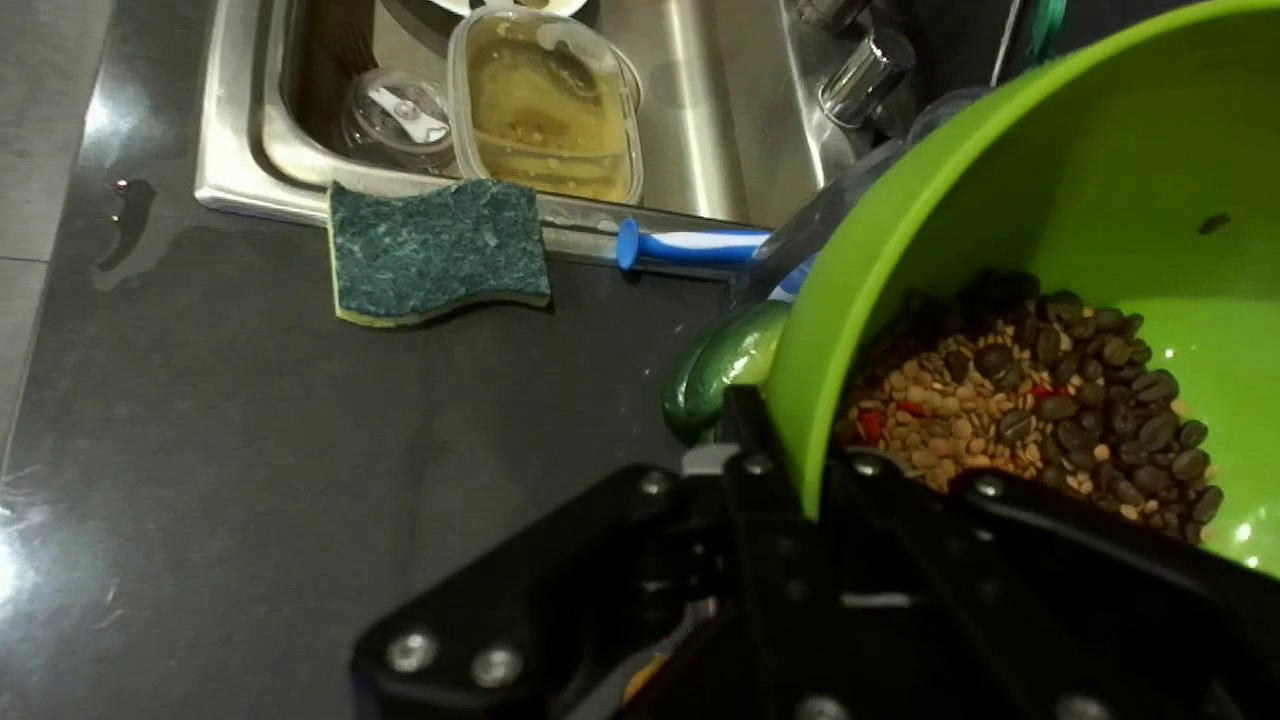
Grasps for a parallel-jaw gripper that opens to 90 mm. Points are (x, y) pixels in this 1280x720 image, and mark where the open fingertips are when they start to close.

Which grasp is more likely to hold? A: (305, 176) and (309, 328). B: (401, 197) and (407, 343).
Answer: B

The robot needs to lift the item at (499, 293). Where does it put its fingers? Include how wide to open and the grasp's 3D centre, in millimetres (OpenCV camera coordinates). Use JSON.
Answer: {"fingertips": [[423, 186], [455, 335]], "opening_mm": 89, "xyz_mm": [-107, -54, 388]}

